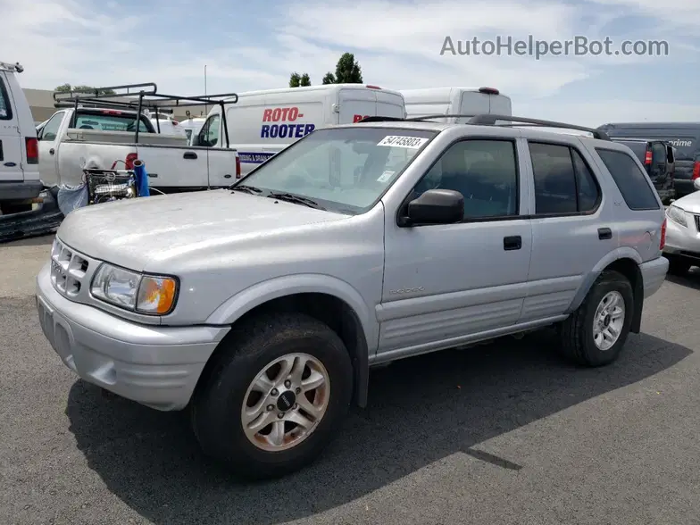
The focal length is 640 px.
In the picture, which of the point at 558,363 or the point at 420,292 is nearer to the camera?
the point at 420,292

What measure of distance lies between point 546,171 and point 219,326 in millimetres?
2699

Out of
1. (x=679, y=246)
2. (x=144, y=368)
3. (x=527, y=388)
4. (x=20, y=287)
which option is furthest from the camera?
(x=679, y=246)

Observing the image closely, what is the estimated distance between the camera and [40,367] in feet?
13.8

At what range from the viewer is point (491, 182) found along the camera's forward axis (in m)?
4.11

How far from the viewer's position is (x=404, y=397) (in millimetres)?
4205

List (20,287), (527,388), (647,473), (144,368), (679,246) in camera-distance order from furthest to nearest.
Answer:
1. (679,246)
2. (20,287)
3. (527,388)
4. (647,473)
5. (144,368)

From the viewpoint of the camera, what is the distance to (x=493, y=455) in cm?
350

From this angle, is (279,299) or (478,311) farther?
(478,311)

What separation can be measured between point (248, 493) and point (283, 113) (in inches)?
367

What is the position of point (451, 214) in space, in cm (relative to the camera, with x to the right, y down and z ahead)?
(54, -25, 339)

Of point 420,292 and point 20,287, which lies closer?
point 420,292

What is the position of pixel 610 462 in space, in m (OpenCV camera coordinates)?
(1.43, 1.10, 3.51)

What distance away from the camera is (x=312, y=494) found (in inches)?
119

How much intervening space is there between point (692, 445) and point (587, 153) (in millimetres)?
2194

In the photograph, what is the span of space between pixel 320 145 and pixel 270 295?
1716mm

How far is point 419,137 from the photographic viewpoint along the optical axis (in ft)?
12.7

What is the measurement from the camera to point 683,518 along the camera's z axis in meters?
3.05

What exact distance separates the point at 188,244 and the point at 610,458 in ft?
8.39

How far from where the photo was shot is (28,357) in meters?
4.37

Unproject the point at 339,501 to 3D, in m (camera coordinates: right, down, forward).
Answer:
(-0.05, 1.11, 2.97)

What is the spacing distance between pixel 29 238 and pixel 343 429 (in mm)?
6686

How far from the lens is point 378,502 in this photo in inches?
117
